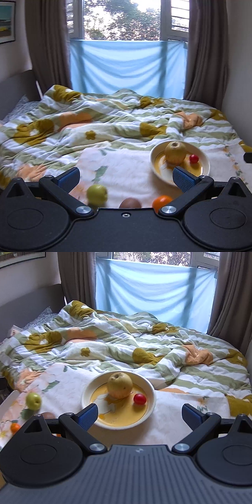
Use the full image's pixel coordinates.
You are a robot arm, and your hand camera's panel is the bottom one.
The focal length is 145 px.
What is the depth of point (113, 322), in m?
1.019
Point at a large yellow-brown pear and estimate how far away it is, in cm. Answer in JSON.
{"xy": [120, 384], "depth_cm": 36.8}
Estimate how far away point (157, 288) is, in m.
1.306
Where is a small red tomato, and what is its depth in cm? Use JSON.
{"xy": [140, 399], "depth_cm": 37.5}
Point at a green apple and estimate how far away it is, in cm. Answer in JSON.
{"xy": [33, 401], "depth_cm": 32.3}
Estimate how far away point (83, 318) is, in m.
1.043
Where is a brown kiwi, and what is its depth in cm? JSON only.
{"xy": [46, 415], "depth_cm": 30.3}
